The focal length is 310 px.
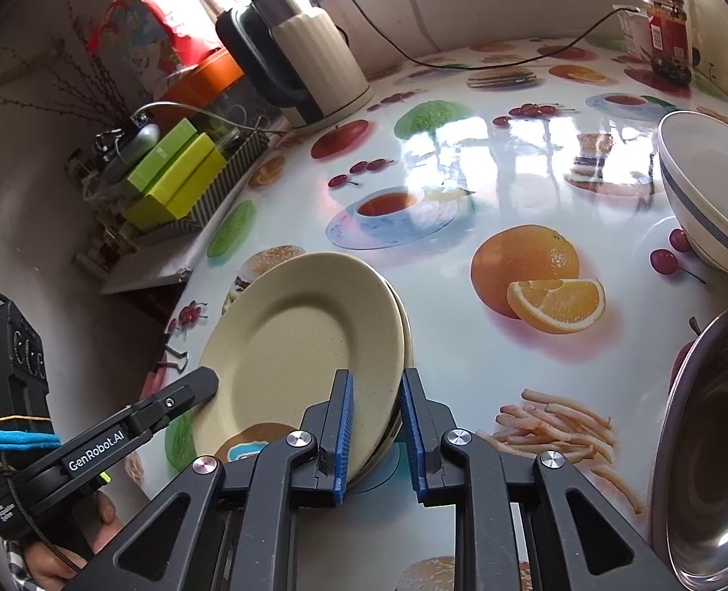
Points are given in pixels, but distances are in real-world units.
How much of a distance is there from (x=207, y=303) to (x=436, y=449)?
29.0 centimetres

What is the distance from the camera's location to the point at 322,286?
169 millimetres

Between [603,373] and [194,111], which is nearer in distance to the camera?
[603,373]

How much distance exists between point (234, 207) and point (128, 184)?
22.2cm

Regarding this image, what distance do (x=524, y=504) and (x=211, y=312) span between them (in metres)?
0.300

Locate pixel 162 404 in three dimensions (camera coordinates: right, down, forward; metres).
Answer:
(-0.109, 0.058, 0.134)

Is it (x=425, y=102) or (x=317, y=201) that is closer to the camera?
(x=317, y=201)

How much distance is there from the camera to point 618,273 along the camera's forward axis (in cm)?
12.6

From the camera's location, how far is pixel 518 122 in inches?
8.95

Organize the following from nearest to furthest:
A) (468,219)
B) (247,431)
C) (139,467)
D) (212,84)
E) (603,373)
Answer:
(603,373)
(247,431)
(468,219)
(139,467)
(212,84)

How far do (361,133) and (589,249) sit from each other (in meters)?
0.292

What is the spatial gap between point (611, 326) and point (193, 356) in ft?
1.074

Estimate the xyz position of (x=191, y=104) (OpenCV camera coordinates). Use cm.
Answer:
(-33.1, -36.4, 43.5)

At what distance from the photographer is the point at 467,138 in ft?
0.803

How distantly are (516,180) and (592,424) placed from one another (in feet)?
0.553

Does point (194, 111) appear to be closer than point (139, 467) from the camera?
No

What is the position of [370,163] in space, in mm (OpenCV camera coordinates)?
(6, -133, 290)

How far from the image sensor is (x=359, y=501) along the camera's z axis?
132 mm

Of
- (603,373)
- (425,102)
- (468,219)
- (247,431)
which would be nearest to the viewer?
(603,373)

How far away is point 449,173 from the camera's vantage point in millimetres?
228

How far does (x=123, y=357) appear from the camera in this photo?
0.815m

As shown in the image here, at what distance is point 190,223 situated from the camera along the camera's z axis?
16.30 inches

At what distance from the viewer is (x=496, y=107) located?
25.5cm
